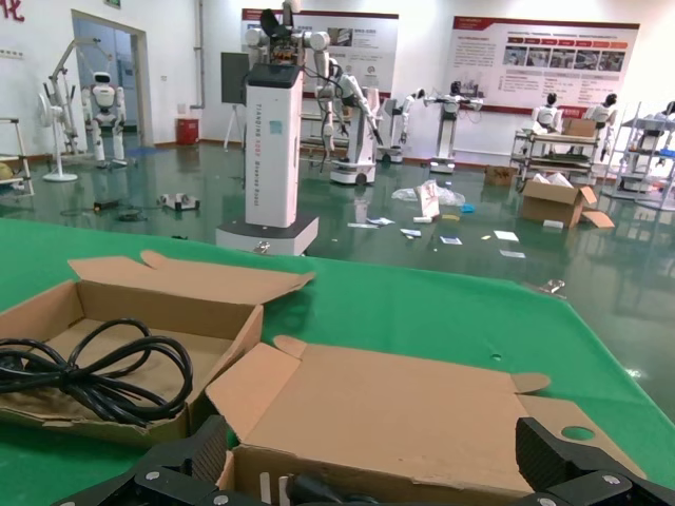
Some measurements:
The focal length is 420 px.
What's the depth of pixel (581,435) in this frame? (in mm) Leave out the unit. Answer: 380
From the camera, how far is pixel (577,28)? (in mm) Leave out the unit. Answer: 6246
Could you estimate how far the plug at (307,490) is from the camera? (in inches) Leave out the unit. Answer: 10.1
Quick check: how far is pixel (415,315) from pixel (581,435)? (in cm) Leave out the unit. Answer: 26.6
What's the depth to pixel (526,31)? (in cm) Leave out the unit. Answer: 637.0
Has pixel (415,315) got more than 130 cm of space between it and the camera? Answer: No.
